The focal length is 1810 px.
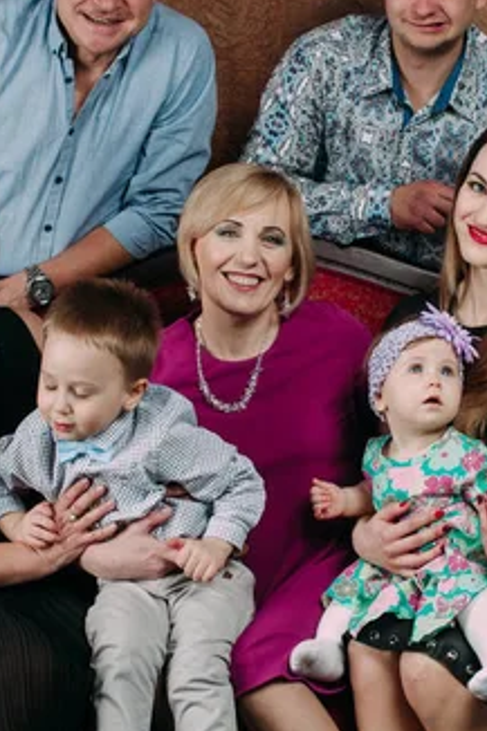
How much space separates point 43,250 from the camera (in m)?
3.67

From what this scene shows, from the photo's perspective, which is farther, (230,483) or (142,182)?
(142,182)

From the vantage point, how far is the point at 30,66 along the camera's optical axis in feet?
11.9

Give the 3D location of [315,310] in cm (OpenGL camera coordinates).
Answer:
(13, 10, -318)

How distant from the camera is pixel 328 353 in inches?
123

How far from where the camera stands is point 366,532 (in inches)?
112

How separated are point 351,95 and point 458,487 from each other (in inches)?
46.8

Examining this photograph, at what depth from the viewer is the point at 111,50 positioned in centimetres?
362

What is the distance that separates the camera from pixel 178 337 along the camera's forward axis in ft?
10.4

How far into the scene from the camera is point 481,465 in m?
2.81

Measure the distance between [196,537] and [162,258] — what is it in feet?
2.89

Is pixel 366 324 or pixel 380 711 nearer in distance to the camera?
pixel 380 711

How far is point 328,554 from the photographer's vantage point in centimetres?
303

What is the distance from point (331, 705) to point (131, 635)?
0.39m

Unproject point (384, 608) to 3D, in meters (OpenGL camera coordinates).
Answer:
(0.22, -0.38, -2.77)

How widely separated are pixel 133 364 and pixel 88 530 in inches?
10.5

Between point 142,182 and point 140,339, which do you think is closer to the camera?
point 140,339

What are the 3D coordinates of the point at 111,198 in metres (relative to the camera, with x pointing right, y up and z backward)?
(-0.27, 0.34, -3.70)

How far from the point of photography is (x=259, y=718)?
2.77 metres

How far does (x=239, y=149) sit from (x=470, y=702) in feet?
6.17

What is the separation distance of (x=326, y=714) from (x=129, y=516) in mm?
437
